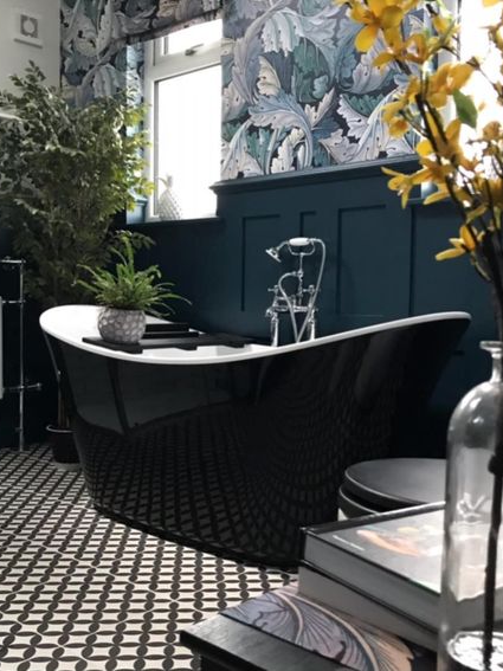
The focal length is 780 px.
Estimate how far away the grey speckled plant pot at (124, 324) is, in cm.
316.0
